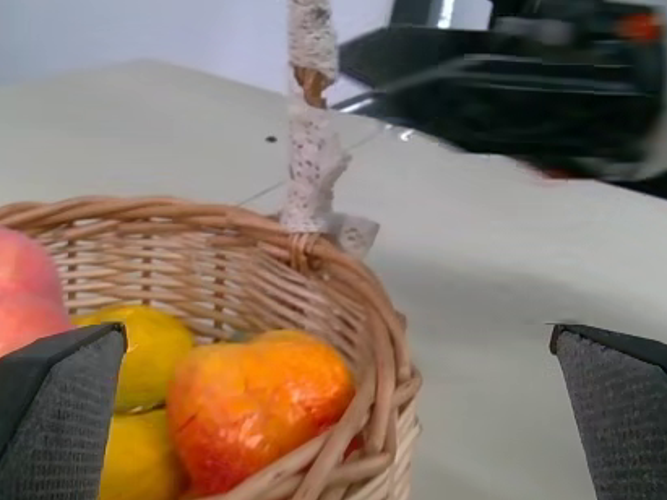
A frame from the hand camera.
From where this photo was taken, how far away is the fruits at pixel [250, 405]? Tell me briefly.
The z-distance from the camera to the fruits at pixel [250, 405] is 17.1 cm.
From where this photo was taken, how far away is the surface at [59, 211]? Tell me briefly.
The z-distance from the camera to the surface at [59, 211] is 26.1 cm.
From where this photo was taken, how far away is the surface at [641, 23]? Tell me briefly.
The z-distance from the camera to the surface at [641, 23] is 21.3 cm.
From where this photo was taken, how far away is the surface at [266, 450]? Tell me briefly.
The z-distance from the camera to the surface at [266, 450] is 16.5 cm.
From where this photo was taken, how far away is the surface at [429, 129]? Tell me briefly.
The z-distance from the camera to the surface at [429, 129] is 19.8 cm.
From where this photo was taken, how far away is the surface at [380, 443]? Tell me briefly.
The z-distance from the camera to the surface at [380, 443] is 15.3 cm.
